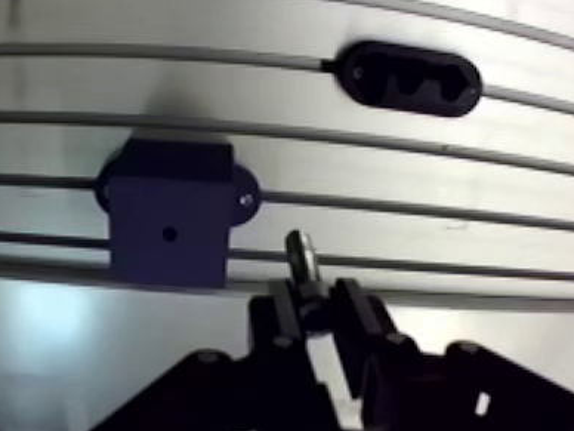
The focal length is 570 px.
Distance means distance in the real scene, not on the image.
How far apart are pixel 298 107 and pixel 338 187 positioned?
0.222 feet

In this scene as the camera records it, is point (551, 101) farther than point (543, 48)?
Yes

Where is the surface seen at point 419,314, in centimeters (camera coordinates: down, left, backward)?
(8.1, -11.2, -46.1)

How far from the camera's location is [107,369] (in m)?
0.460

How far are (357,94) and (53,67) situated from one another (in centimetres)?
20.6

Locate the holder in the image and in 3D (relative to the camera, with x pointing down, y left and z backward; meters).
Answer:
[412, 79], at (-0.087, -0.081, -0.351)

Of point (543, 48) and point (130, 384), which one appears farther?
point (130, 384)

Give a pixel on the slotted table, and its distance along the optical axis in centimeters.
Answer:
[505, 169], 42.3 centimeters

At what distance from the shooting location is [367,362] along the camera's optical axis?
0.461 ft

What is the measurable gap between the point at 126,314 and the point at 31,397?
0.467 feet

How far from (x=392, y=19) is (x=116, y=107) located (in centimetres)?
19.8

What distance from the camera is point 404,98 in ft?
1.177

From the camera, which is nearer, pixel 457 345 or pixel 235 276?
pixel 457 345

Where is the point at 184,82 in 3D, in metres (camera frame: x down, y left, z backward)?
(-0.090, 0.068, -0.371)

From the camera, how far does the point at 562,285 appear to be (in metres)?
0.480

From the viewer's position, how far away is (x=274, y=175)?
408 millimetres

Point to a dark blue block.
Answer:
(167,228)

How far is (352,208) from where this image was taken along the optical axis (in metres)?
0.426

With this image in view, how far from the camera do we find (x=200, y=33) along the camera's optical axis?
14.05 inches

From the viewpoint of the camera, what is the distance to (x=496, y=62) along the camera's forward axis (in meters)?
0.383
